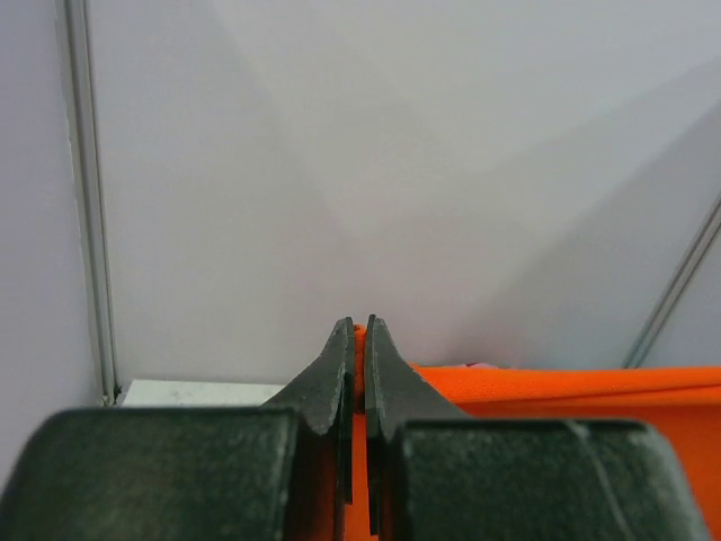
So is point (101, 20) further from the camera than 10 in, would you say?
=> yes
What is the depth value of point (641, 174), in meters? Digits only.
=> 0.875
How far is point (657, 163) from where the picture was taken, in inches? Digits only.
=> 34.2
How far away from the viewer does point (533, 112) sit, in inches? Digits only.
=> 30.7
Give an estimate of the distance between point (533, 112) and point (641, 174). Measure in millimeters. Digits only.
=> 284
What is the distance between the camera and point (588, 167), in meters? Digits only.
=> 0.849
